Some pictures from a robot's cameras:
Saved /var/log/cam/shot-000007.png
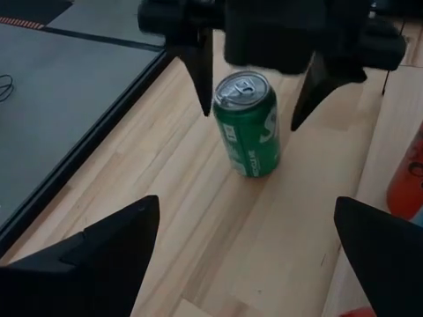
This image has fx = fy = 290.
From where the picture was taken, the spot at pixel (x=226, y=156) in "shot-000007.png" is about 39 cm away.
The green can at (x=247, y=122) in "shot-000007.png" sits 27 cm from the camera.
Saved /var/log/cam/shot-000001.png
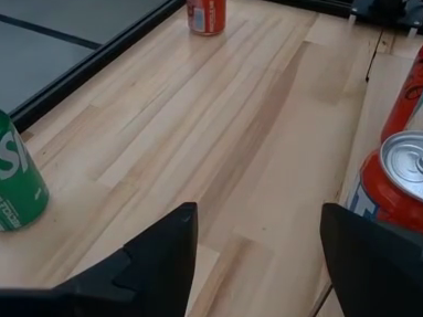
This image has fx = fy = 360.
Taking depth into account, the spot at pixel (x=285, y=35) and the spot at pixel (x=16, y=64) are 190 cm apart.
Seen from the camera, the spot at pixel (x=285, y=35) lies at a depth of 62 cm.
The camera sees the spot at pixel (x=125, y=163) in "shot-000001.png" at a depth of 42 cm.
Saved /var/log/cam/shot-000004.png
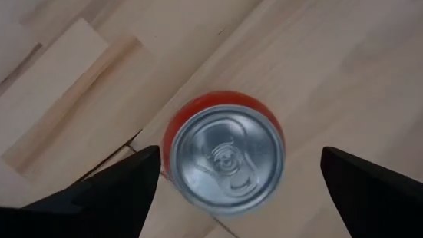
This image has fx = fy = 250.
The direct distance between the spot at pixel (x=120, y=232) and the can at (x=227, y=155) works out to 6 cm.
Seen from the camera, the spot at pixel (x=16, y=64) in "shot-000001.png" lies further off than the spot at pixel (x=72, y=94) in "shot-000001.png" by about 154 cm.
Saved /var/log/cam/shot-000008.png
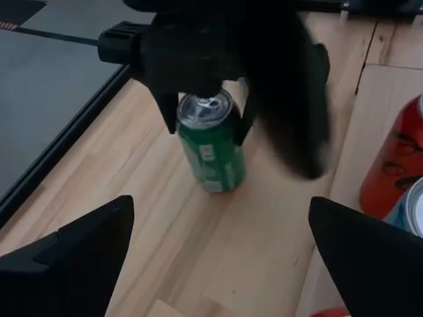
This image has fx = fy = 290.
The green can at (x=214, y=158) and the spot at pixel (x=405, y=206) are 18 cm apart.
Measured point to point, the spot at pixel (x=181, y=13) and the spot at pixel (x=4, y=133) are 211 cm apart.
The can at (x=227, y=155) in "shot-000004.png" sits 12 cm from the camera.
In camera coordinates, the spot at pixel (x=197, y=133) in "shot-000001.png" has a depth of 45 cm.
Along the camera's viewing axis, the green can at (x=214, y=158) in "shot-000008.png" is 29 cm out.
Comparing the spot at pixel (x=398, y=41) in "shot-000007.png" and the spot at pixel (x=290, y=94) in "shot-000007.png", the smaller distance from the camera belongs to the spot at pixel (x=398, y=41) in "shot-000007.png".
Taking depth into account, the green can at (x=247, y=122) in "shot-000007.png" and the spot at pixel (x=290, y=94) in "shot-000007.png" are 19 cm apart.
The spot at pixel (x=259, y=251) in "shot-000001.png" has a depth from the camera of 34 cm.
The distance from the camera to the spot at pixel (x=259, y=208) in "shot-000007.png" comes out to 34 cm.
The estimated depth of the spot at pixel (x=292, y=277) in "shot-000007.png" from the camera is 28 cm.
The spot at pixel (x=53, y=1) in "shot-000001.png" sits 258 cm from the camera.
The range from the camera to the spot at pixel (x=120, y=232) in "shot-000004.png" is 7 cm.
